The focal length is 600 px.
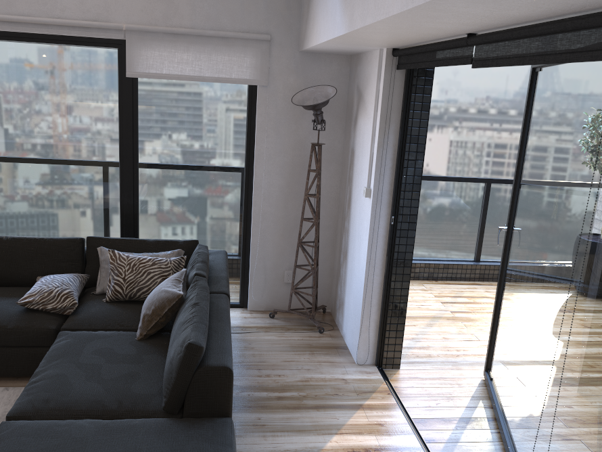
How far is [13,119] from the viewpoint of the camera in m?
4.42

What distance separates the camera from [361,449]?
10.1 ft

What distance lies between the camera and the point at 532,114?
352cm

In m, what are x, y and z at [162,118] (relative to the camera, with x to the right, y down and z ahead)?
(-1.05, -0.81, 4.56)

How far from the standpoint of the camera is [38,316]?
11.7ft

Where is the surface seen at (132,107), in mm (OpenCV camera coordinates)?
(-1253, -884, 4491)

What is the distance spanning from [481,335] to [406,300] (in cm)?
116

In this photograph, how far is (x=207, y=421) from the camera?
2607 millimetres

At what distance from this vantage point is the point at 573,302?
7.88 feet

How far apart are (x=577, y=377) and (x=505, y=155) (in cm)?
3987

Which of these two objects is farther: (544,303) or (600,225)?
(544,303)

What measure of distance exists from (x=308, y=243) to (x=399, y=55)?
1690 millimetres

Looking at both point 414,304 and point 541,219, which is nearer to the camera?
point 541,219

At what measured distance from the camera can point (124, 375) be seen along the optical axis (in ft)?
9.57

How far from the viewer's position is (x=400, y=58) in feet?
11.7

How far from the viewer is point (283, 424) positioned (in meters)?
3.26

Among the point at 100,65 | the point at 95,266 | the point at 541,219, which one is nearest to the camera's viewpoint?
the point at 541,219

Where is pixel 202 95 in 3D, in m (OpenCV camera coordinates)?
(-0.74, -0.99, 4.56)

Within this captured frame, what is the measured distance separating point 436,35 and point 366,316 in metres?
1.94

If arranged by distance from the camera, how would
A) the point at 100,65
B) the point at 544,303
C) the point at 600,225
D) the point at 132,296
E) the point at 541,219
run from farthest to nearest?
the point at 100,65 → the point at 132,296 → the point at 541,219 → the point at 544,303 → the point at 600,225

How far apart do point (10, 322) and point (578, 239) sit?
3.07m

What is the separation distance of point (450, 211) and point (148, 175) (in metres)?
3.09

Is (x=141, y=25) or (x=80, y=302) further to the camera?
(x=141, y=25)
